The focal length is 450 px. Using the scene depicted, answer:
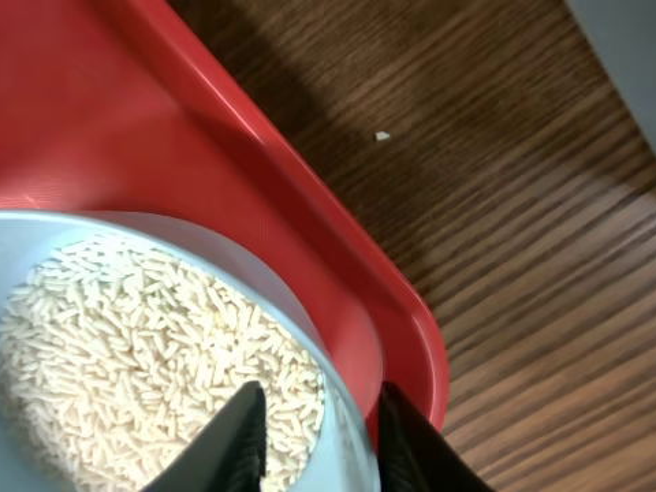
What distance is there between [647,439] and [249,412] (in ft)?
0.445

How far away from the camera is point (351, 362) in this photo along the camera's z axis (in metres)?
0.130

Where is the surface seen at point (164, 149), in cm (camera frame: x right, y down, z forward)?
(-4.1, -2.4, 11.1)

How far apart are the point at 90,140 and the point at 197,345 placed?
0.060m

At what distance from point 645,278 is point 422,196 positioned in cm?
6.8

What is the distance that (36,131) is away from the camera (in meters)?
0.110

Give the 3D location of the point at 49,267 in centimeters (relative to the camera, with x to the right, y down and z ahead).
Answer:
(-7.5, 0.6, 11.9)

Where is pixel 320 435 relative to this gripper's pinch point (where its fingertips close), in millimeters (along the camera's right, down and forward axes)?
(-1, 20, 31)

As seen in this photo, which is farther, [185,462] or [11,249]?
[11,249]

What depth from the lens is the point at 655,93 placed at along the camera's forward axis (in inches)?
3.91

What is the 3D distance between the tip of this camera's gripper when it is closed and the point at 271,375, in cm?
3.1

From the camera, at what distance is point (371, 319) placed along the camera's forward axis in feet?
0.410

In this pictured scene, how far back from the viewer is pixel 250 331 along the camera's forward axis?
0.397ft

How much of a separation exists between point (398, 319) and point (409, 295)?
12 mm

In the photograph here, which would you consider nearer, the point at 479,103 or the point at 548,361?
the point at 479,103

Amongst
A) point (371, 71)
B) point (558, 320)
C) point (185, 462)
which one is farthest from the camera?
point (558, 320)

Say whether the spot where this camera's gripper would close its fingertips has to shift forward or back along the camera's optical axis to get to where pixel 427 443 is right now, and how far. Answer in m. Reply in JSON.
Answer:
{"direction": "back", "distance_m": 0.029}

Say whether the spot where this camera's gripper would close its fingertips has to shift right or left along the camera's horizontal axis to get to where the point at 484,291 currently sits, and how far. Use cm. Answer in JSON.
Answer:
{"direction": "right", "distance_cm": 4.6}

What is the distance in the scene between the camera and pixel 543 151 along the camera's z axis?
0.371 ft

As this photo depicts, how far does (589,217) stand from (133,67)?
12.3cm

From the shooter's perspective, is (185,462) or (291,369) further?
(291,369)

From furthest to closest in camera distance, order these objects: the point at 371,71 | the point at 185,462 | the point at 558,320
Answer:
1. the point at 558,320
2. the point at 371,71
3. the point at 185,462

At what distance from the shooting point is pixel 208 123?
0.106m

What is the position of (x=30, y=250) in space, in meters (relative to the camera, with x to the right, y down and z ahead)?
(-0.078, 0.001, 0.115)

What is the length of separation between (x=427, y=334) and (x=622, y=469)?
94 millimetres

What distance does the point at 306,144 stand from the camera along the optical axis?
11.3 centimetres

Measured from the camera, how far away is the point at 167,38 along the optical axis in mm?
91
